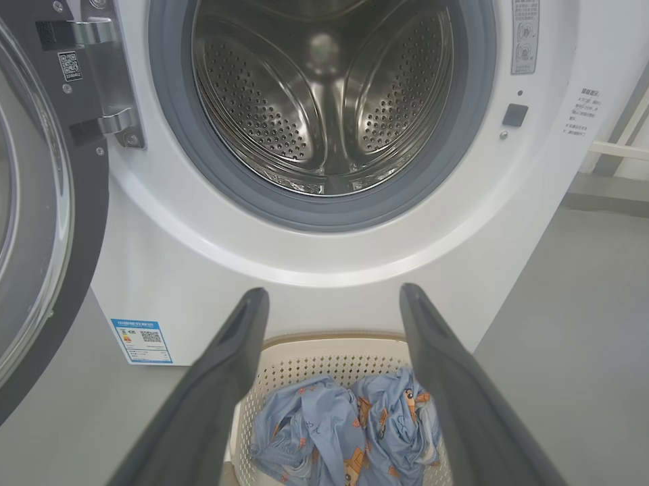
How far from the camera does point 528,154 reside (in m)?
0.34

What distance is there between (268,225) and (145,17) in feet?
0.74

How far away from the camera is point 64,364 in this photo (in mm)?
553

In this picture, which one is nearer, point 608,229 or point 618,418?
point 618,418

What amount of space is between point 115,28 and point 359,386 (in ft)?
1.65

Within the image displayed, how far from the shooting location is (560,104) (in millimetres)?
308

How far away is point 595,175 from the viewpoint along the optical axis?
4.169 ft

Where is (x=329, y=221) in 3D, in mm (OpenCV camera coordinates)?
(5, -27, 404)

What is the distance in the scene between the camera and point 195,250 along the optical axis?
39.8 cm

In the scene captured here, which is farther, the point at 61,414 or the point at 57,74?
the point at 61,414

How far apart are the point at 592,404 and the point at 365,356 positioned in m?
0.43

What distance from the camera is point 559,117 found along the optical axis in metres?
0.32

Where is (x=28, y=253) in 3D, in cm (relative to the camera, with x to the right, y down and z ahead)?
(-21.5, 0.8, 24.5)

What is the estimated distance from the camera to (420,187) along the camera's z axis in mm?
375

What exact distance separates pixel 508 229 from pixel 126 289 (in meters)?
0.48

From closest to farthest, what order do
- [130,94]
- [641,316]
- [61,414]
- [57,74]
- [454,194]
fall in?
[57,74], [130,94], [454,194], [61,414], [641,316]

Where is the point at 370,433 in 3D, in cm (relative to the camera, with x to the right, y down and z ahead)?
(6.1, 25.6, 45.0)

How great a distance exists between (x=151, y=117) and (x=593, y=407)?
0.80 metres

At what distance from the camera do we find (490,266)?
434 millimetres

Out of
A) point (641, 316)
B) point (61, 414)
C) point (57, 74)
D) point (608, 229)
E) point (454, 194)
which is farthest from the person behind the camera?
point (608, 229)

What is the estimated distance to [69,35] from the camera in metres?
0.24

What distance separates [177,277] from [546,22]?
0.47 m

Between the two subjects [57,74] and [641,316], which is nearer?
[57,74]
